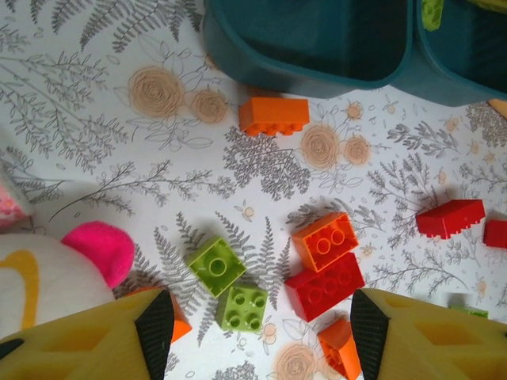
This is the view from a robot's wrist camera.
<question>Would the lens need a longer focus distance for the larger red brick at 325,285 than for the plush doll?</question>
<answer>yes</answer>
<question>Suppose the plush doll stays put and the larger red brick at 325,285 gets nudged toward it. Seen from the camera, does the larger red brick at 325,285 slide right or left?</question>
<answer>left</answer>
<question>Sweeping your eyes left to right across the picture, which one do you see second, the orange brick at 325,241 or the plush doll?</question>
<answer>the orange brick</answer>
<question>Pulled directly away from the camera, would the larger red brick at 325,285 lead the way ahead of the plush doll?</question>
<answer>yes</answer>
